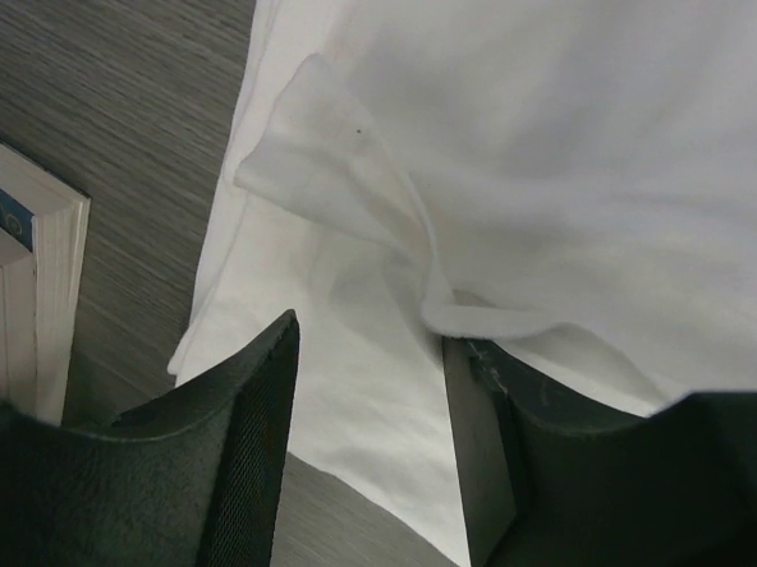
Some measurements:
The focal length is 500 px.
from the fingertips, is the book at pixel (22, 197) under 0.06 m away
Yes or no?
No
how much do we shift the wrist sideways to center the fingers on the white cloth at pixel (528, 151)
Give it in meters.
0.041 m right
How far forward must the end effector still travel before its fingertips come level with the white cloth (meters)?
Roughly 0.024 m
